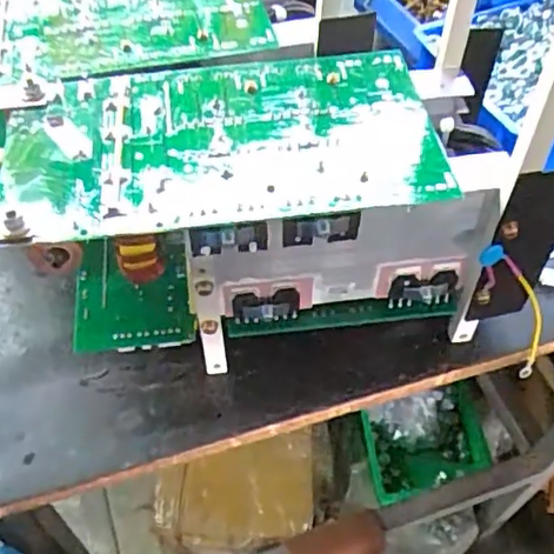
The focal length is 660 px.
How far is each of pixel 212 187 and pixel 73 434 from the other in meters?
0.174

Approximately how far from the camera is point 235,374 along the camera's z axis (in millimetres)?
413

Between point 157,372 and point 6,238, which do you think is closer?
point 6,238

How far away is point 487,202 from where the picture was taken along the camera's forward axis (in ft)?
1.114

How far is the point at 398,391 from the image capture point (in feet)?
1.335

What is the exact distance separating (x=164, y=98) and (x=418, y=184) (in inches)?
5.76

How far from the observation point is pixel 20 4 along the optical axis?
42.0 cm

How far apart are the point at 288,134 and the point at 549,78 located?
4.94 inches

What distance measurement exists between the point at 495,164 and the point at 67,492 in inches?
11.53

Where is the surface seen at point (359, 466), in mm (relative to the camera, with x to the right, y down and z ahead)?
(130, 299, 1040)

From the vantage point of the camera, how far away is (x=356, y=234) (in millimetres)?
342

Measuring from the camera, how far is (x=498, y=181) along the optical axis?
338 millimetres

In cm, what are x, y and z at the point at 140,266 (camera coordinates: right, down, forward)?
(-6.8, -0.5, 32.6)

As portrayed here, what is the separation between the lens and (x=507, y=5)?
551mm

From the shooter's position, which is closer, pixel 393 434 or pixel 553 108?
pixel 553 108

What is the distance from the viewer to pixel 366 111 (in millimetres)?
357

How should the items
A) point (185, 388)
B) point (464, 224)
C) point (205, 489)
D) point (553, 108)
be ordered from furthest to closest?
1. point (205, 489)
2. point (185, 388)
3. point (464, 224)
4. point (553, 108)

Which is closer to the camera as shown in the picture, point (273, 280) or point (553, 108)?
point (553, 108)

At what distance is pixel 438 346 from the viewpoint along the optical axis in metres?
0.435

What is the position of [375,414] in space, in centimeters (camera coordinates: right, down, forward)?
(15.8, 22.1, 106.0)

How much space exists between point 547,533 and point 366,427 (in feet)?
1.126

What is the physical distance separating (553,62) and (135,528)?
1.001m

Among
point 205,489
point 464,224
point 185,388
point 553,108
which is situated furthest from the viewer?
point 205,489
